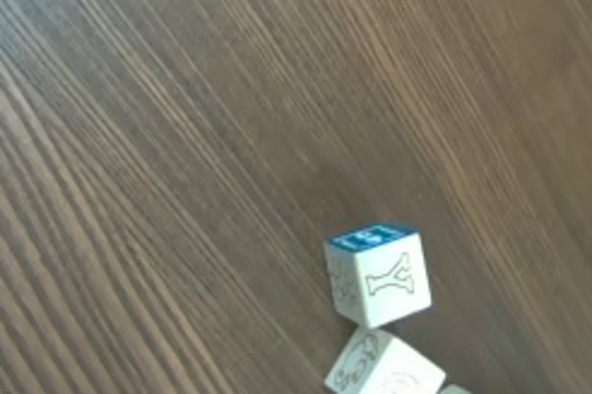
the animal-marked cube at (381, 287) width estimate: 4 centimeters
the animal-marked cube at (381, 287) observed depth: 30 centimeters
